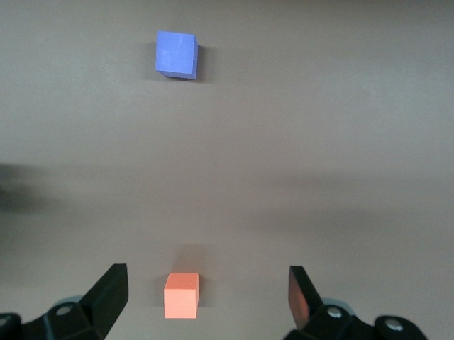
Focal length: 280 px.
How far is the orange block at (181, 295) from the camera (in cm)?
52.3
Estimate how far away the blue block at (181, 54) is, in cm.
45.1
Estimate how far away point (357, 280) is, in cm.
58.7
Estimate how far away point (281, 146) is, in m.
0.527
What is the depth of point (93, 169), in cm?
52.6
